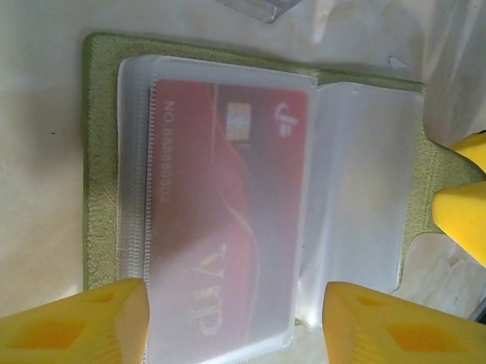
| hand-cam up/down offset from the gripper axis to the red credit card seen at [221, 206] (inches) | up by 0.4 |
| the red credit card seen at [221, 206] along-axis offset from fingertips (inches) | 1.0 |
